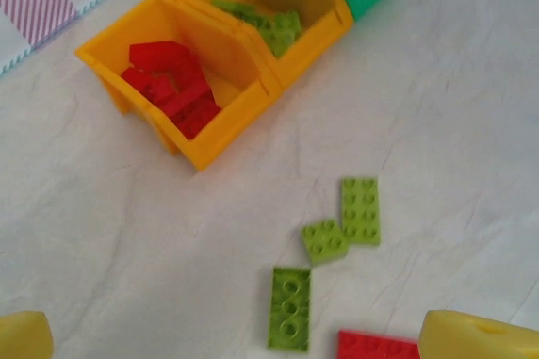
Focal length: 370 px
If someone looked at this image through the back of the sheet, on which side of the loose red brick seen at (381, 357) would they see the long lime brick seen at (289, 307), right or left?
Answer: right
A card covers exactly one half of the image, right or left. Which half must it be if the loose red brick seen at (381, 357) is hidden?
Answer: right
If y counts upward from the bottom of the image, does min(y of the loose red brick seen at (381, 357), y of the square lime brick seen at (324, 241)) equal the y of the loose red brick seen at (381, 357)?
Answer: yes
